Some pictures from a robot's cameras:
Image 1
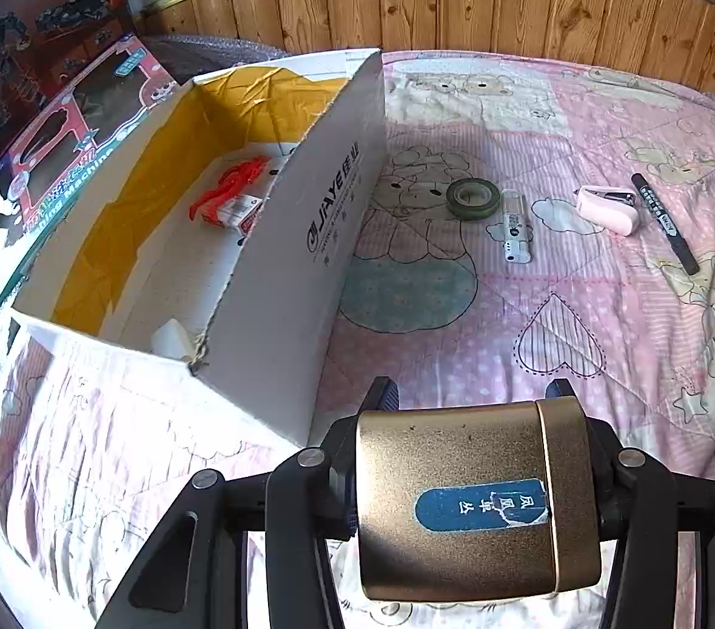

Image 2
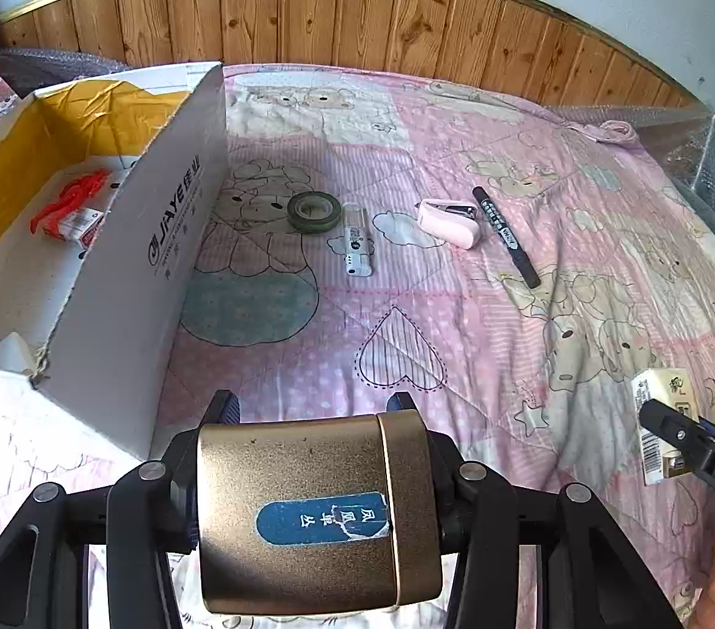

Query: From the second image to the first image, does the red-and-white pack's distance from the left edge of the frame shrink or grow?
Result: grow
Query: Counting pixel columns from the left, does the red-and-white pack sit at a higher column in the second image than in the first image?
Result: no
